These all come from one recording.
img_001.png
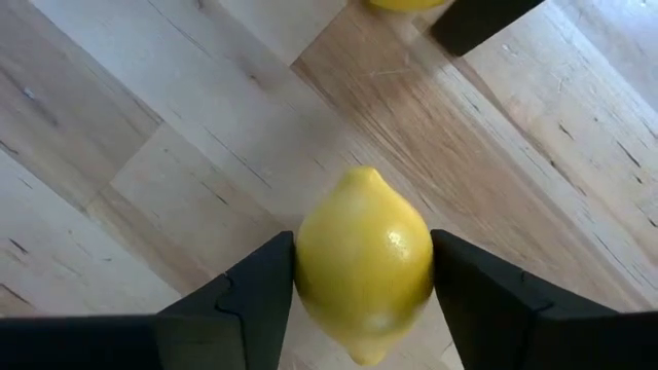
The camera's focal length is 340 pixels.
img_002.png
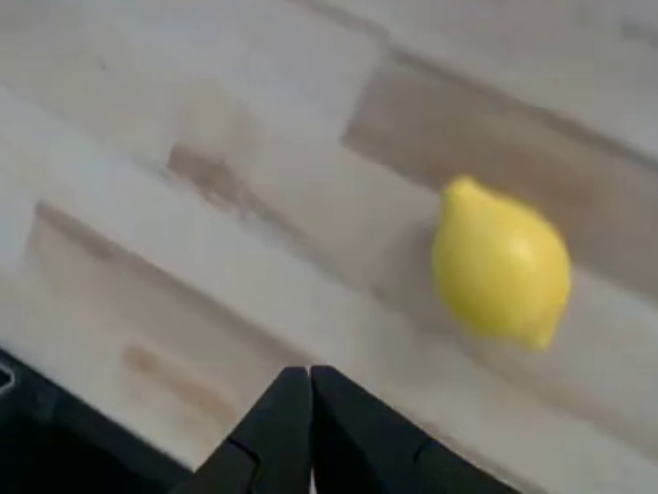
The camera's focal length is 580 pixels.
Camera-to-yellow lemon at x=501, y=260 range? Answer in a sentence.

That's 18.9 centimetres.

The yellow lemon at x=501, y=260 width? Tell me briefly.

Roughly 4.7 centimetres.

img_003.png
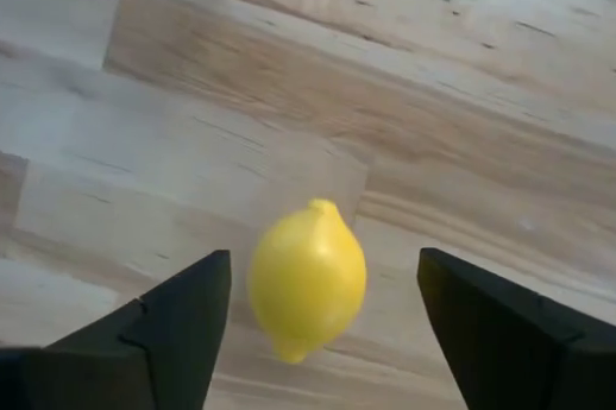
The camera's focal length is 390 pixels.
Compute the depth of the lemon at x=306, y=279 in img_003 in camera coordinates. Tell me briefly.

Approximately 13.0 centimetres.

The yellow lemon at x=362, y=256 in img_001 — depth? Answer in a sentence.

I'd say 9.2 centimetres.

